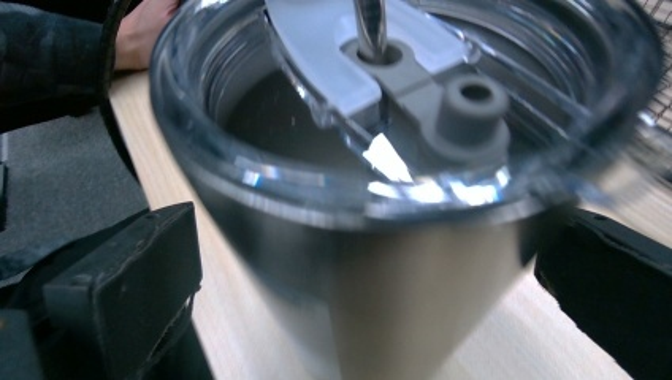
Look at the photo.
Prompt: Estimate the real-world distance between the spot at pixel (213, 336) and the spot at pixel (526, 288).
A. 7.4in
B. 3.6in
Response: A. 7.4in

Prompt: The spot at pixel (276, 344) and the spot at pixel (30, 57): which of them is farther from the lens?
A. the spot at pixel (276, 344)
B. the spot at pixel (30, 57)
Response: B. the spot at pixel (30, 57)

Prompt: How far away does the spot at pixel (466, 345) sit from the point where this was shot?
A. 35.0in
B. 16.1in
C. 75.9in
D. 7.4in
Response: D. 7.4in

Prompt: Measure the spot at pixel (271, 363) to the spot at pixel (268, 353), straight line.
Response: 0.2in

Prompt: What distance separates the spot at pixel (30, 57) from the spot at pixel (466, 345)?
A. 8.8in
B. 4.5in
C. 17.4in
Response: C. 17.4in

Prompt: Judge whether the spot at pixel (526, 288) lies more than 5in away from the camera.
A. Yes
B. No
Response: A. Yes

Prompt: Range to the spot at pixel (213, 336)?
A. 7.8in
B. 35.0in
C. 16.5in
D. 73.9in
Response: A. 7.8in

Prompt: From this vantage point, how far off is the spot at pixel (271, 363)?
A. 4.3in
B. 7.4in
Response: B. 7.4in

